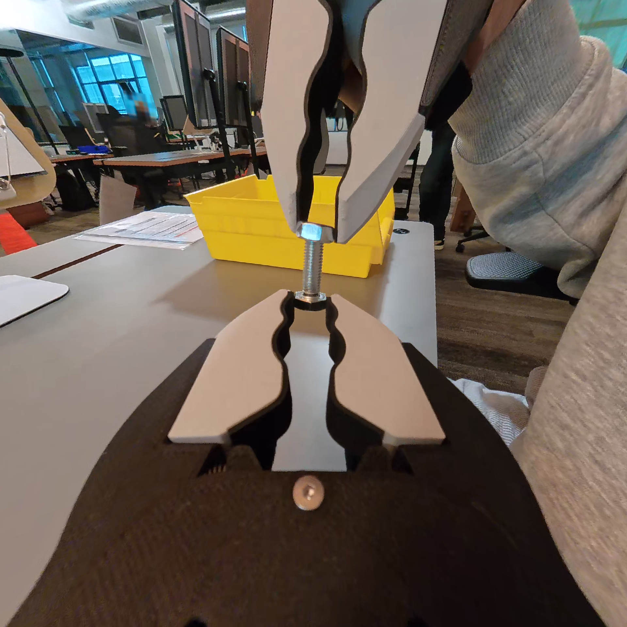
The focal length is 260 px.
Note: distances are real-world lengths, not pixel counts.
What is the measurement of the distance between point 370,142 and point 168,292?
13.76 inches

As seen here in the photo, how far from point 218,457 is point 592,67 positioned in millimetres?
287

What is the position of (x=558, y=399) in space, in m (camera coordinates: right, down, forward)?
(0.137, 0.048, 0.147)

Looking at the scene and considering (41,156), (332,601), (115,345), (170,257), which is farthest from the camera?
(170,257)

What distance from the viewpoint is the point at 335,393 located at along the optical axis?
74 millimetres

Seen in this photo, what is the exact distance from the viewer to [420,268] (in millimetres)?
400

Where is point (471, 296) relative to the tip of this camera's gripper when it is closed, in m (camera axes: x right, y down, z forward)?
(0.983, -0.095, 1.492)

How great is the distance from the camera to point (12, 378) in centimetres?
24.3

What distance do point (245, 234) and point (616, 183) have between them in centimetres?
38.2

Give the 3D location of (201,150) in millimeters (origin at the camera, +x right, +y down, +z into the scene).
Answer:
(-1103, -1617, 2603)

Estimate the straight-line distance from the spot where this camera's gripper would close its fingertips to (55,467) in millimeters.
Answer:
208

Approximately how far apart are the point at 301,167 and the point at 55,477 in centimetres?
24.4

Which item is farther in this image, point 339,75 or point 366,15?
point 339,75

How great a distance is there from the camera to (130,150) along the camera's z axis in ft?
8.544

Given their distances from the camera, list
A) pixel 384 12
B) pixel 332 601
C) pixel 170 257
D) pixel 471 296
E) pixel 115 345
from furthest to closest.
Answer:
pixel 471 296
pixel 170 257
pixel 115 345
pixel 384 12
pixel 332 601

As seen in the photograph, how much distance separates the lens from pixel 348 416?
0.225 feet

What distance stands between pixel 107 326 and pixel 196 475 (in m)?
0.328

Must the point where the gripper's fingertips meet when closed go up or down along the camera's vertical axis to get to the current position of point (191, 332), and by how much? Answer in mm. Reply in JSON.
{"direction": "down", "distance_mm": 31}

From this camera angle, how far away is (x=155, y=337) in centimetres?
28.6

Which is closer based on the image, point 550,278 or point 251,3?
point 251,3

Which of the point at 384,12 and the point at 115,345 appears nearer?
the point at 384,12

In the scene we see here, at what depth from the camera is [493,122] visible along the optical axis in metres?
0.183

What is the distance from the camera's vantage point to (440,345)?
51.14 inches

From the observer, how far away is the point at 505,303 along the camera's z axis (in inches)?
61.23

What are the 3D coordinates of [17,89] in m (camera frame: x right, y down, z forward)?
(-5.152, -3.897, 4.573)

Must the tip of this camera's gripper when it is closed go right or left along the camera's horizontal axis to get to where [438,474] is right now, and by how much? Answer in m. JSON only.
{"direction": "right", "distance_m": 0.028}

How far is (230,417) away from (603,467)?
0.177 metres
